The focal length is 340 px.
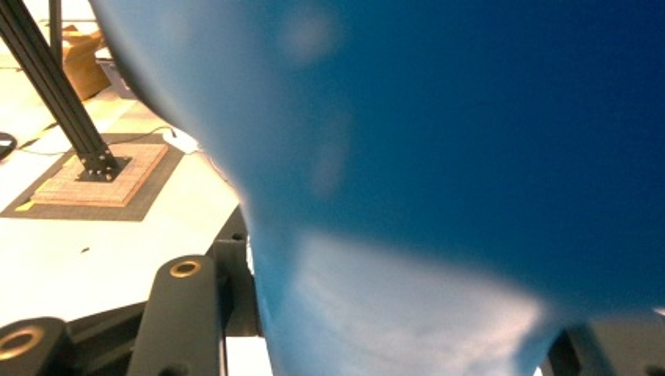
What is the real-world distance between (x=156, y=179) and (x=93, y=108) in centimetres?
92.4

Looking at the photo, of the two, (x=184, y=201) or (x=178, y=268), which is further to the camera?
(x=184, y=201)

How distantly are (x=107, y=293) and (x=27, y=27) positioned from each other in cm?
94.5

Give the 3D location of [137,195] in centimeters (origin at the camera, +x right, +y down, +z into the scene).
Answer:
(-81.4, 3.2, 141.9)

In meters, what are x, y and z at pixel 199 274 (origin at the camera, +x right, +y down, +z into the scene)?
(-0.030, 0.020, 0.077)

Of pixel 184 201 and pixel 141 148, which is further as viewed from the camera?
pixel 141 148

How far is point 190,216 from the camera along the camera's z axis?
1.313 meters

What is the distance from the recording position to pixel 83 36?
2.090 metres

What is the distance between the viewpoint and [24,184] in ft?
4.956

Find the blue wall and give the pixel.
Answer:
[438,141]

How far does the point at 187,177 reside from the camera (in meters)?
1.493

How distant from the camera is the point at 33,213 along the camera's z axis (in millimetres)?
1360

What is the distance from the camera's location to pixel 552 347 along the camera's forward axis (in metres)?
0.065

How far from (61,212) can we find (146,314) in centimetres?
166.8

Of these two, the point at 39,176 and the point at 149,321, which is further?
the point at 39,176

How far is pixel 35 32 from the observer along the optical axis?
3.888ft

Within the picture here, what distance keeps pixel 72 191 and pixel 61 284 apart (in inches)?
19.34

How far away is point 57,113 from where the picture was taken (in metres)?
1.316
